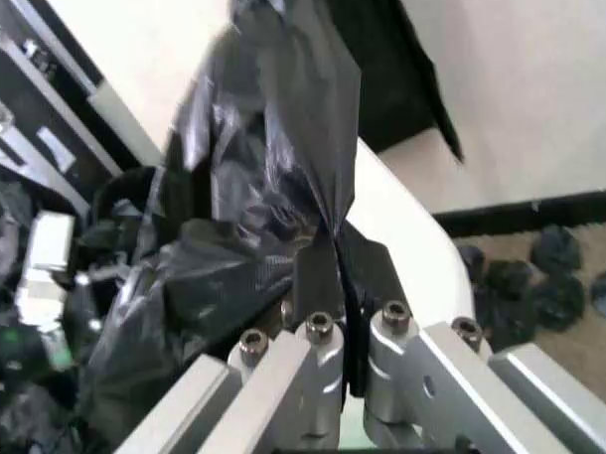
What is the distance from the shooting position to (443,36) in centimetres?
43.9

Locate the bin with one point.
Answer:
(406,232)

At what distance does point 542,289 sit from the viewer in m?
0.497

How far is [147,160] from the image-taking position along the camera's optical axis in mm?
1194

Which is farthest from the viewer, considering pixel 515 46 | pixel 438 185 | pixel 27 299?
pixel 438 185

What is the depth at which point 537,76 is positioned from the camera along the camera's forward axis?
0.421 metres

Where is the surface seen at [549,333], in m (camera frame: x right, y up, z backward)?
(0.355, -0.115, -0.462)

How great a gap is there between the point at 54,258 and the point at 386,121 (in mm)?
440

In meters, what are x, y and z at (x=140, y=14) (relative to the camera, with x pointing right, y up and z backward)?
(-0.304, 0.298, -0.600)

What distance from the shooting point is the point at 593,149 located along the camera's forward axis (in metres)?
0.447

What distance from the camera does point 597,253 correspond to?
0.480 metres

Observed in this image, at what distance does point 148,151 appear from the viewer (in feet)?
3.807

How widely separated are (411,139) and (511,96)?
0.489ft

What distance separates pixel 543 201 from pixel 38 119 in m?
1.339

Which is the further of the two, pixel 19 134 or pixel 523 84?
pixel 19 134

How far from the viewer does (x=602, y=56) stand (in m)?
0.384

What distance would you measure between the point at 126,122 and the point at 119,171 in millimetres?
151
